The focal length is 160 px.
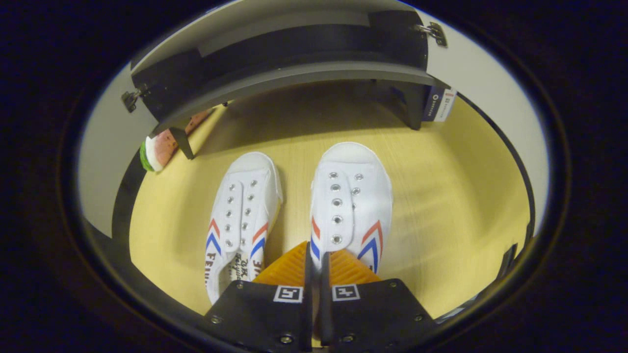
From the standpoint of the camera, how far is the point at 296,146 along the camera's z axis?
0.781ft

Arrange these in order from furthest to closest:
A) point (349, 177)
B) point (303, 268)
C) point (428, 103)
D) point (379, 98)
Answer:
1. point (379, 98)
2. point (428, 103)
3. point (349, 177)
4. point (303, 268)

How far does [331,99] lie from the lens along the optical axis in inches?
12.18

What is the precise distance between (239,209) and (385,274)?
0.176m

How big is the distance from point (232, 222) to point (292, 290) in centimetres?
10.7

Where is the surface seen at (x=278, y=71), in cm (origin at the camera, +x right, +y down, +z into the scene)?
(-4.8, -16.7, 16.0)

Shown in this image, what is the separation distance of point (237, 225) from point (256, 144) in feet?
0.555

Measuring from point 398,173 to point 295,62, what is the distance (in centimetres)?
25.5

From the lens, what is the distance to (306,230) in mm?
168

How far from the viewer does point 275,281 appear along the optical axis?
8.0cm

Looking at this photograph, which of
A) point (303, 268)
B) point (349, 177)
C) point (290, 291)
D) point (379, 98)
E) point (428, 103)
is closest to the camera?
point (290, 291)

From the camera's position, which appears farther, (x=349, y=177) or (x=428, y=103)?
(x=428, y=103)

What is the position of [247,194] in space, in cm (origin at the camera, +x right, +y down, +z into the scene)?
(-7.2, 1.7, 15.8)

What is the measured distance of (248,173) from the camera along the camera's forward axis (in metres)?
0.172

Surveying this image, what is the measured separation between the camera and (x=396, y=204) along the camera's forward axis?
0.169 m

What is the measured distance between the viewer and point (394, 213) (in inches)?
6.44

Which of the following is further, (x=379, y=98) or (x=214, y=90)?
(x=379, y=98)

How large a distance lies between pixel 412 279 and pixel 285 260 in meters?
0.144

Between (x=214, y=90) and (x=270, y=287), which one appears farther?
(x=214, y=90)

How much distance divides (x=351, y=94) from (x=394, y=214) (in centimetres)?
31.4

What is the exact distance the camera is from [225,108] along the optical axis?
0.374 metres

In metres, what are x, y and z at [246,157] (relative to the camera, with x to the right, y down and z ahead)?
(-0.088, -0.033, 0.188)

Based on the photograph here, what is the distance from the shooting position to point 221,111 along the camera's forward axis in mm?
369
